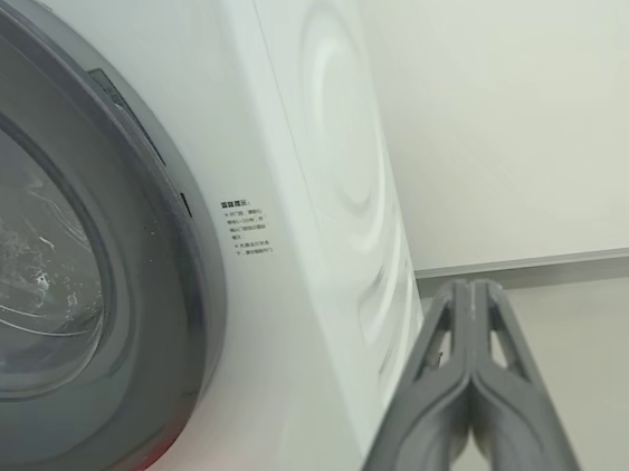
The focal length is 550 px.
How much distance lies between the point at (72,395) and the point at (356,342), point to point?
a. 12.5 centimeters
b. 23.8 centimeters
b

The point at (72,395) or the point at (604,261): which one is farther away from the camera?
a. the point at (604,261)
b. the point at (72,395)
a

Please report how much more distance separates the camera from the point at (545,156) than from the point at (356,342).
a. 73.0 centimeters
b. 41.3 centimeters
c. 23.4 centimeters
b

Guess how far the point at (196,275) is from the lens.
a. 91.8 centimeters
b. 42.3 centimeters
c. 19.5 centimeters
b

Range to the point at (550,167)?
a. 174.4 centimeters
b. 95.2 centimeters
b

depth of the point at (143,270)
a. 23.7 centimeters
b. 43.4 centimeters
b

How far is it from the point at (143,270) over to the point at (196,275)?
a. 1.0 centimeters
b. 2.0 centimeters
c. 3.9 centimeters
c

